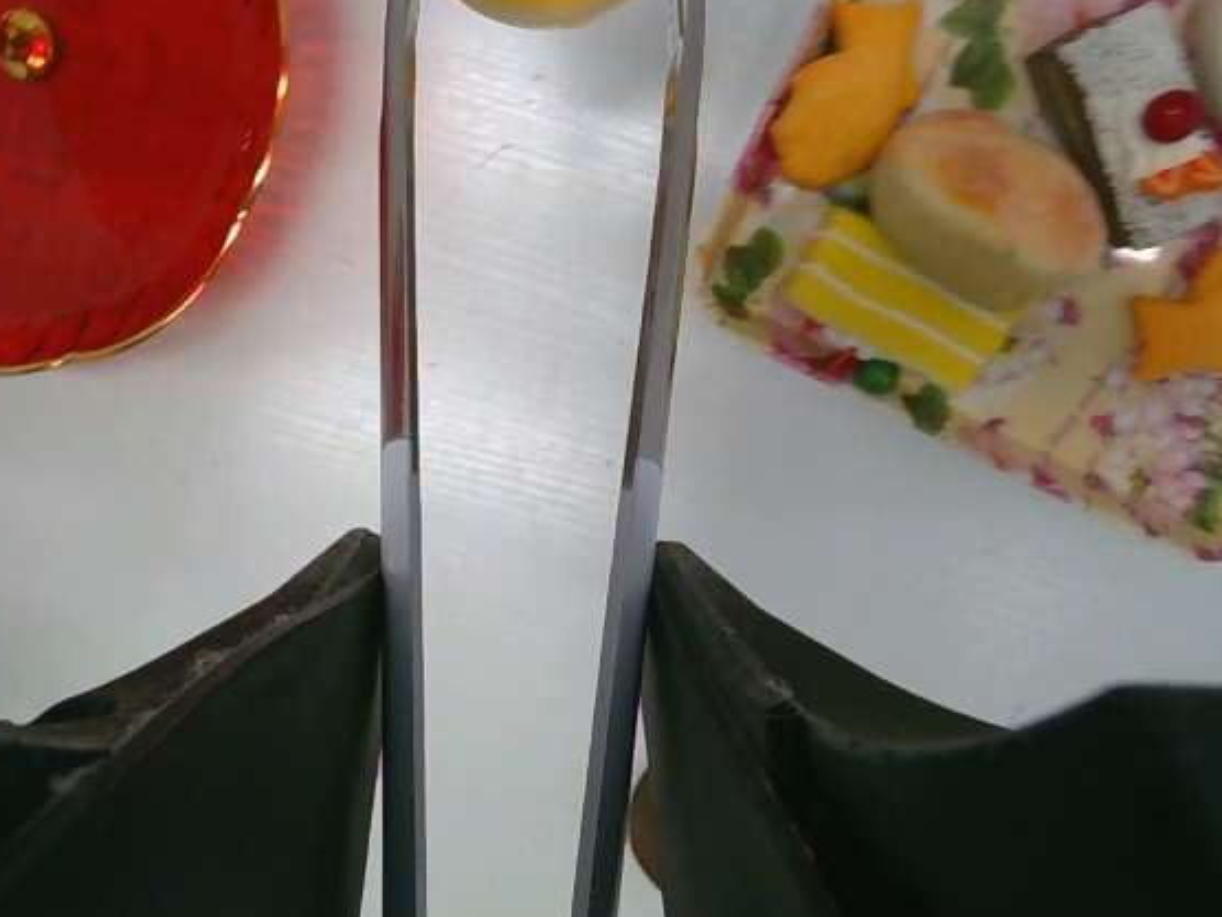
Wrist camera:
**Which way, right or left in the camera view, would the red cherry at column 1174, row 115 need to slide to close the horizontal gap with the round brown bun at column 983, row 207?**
left

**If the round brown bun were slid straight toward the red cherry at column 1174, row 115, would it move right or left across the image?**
right

